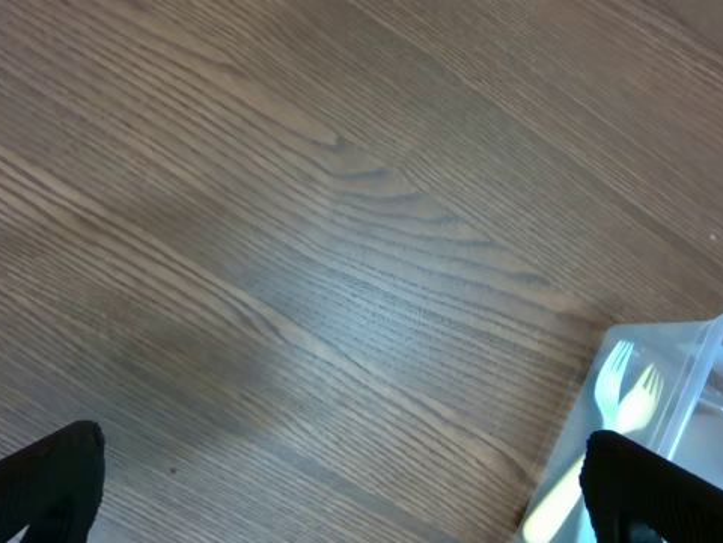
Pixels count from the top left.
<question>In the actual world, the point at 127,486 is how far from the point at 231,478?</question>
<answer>About 2.4 in.</answer>
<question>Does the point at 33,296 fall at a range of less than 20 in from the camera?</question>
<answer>Yes.</answer>
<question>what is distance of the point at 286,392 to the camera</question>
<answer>About 12.3 in.</answer>
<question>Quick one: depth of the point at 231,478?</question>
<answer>About 11.8 in.</answer>
